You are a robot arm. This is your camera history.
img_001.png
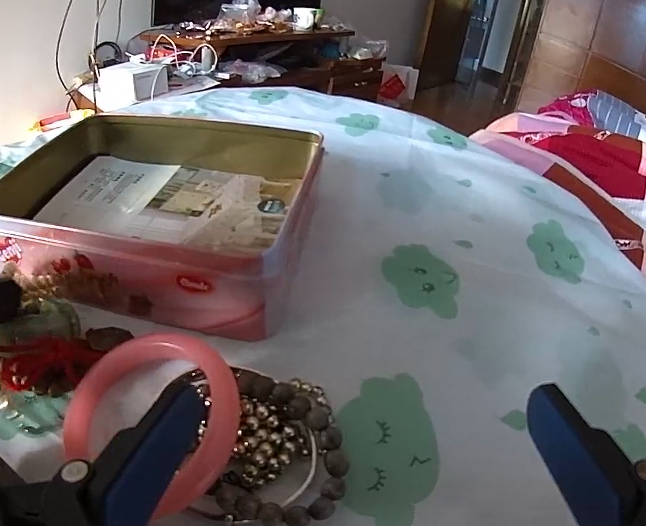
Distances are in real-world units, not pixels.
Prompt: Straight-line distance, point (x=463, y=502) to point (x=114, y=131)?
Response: ~339 millimetres

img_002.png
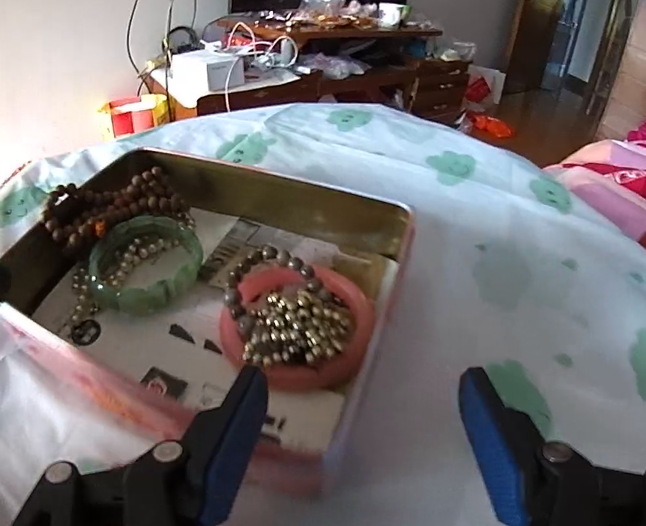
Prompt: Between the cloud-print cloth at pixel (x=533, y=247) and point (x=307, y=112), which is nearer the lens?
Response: The cloud-print cloth at pixel (x=533, y=247)

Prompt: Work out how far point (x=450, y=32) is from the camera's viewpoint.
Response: ~2050 millimetres

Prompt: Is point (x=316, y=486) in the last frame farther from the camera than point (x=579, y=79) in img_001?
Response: Nope

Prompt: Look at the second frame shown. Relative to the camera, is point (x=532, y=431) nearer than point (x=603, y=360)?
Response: Yep

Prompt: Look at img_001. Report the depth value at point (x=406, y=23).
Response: ~2515 millimetres

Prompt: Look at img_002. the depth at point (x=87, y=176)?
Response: ~289 millimetres

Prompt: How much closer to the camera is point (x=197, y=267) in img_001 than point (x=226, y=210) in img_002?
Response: 110 millimetres

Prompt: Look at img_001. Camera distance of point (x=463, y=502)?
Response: ~121 millimetres

